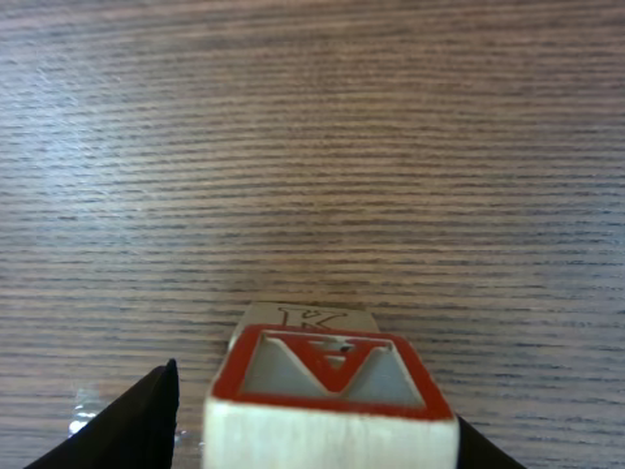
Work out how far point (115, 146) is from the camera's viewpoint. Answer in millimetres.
~105 mm
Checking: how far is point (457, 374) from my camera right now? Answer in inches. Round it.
~4 in
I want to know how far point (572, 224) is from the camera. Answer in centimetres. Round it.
~11 cm
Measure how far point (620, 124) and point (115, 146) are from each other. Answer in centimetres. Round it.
~12 cm
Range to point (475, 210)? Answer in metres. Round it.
~0.11 m
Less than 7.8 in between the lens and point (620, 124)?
yes
